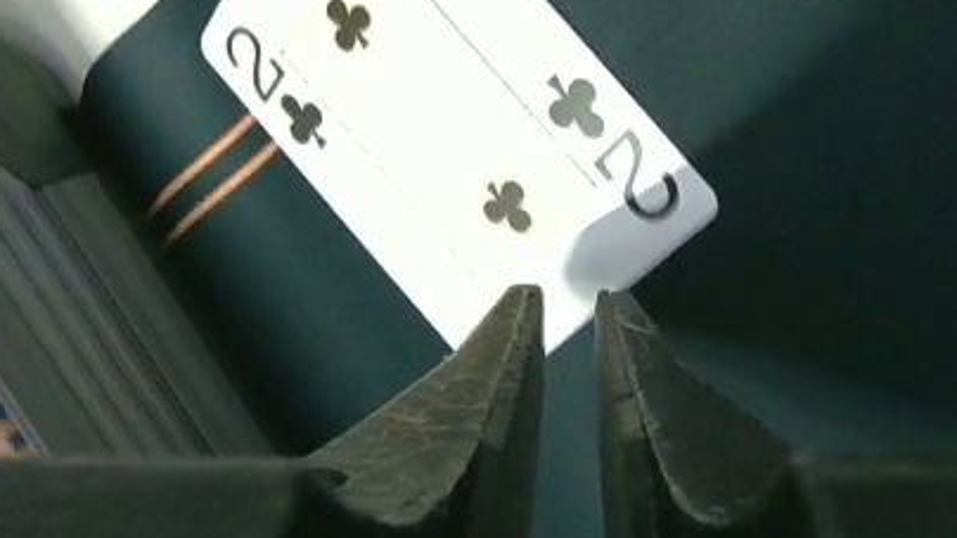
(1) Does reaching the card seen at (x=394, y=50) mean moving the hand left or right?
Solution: left
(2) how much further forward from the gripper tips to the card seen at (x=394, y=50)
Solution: 1.5in
